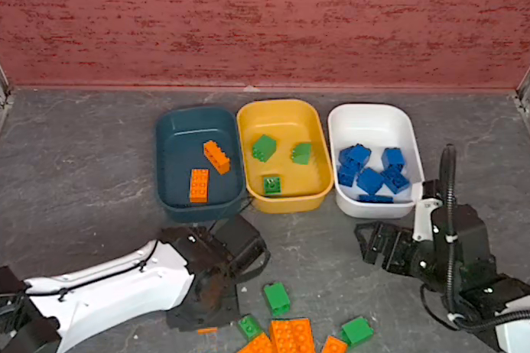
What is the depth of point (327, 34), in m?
1.145
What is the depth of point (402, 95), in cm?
123.7
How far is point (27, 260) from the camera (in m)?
0.986
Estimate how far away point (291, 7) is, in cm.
109.1
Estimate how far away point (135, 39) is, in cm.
117.2
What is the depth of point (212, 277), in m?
0.631
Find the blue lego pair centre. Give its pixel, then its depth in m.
(351, 160), 1.049 m
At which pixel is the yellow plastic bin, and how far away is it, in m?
(288, 167), 1.110 m
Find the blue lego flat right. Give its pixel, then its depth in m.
(347, 168), 1.066 m
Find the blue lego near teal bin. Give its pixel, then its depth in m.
(370, 181), 1.070 m
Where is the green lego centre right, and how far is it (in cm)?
(278, 299), 90.5 cm
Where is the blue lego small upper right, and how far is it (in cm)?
(393, 158), 108.9 cm
